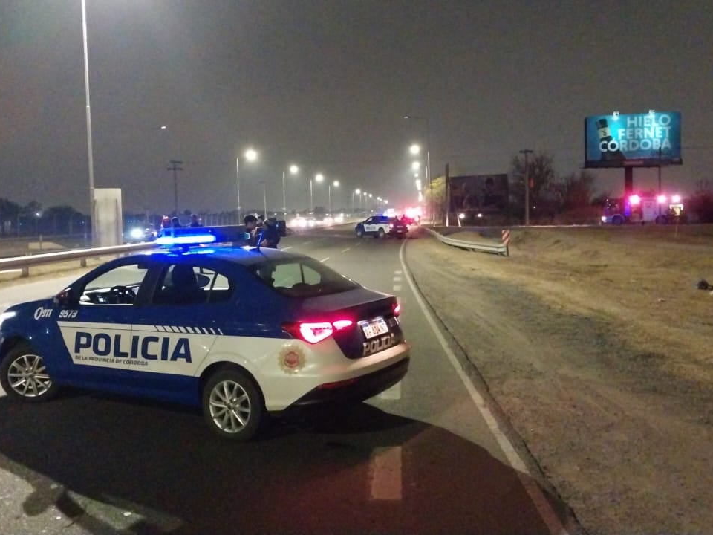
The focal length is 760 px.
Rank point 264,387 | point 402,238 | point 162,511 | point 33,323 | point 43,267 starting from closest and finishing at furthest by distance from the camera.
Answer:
point 162,511 < point 264,387 < point 33,323 < point 43,267 < point 402,238

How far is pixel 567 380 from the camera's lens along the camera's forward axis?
8.76m

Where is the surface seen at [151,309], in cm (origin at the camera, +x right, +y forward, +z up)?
(-181, 672, -37)

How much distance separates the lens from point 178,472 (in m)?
5.66

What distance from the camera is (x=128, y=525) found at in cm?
470

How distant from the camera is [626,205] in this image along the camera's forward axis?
66.6m

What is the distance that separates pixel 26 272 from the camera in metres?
25.2

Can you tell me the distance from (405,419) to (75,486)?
2983 mm

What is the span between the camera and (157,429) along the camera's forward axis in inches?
270

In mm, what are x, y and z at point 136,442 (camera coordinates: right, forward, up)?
(-1864, 6439, -1481)

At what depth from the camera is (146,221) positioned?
5761cm

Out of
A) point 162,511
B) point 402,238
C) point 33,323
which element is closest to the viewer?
point 162,511

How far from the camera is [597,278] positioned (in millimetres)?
23775

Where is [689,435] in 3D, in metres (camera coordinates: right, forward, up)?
(2.83, 6.44, -1.42)

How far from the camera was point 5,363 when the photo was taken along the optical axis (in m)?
7.68

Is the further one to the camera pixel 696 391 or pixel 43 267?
pixel 43 267

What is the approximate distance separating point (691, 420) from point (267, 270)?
4065mm

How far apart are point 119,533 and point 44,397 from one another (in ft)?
11.4

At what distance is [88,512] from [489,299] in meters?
13.3

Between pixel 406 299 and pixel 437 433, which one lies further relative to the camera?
pixel 406 299

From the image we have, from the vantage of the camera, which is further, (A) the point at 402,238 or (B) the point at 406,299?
(A) the point at 402,238

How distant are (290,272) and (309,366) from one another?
5.76 feet

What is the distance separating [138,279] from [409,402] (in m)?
12.8
